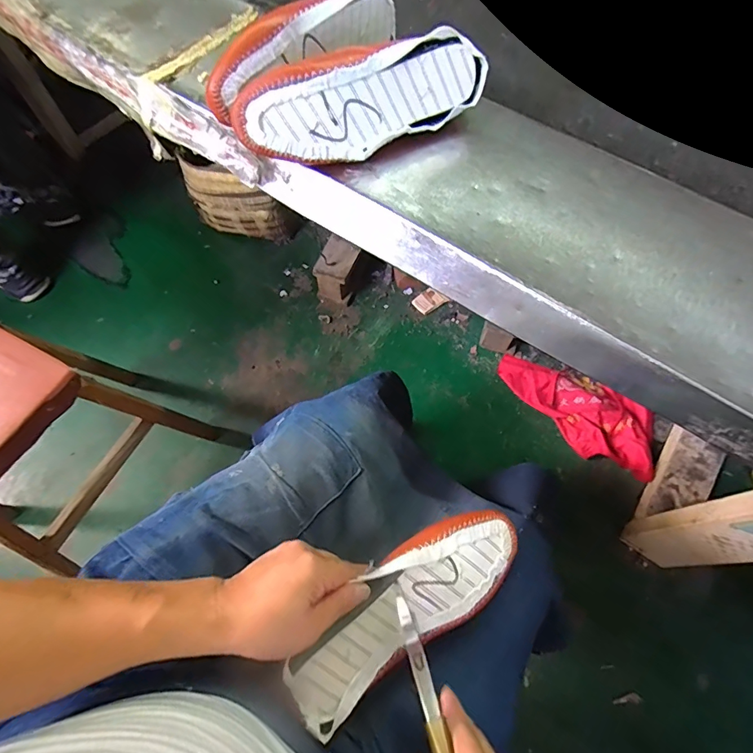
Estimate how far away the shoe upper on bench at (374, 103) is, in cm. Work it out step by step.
Edge pixels: (235, 134), (487, 61)
Actual size ≈ 27.8 cm
Size in the image = sqrt((487 - 235)^2 + (134 - 61)^2) = 262 px
Focal length ≈ 430 px
Distance = focal length * actual size / size in the image = 430 * 27.8 / 262 = 45.6 cm
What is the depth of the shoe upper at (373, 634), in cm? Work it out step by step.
Edge pixels: (293, 700), (508, 517)
Actual size ≈ 25.2 cm
Size in the image = sqrt((508 - 293)^2 + (700 - 517)^2) = 282 px
Distance = focal length * actual size / size in the image = 430 * 25.2 / 282 = 38.4 cm
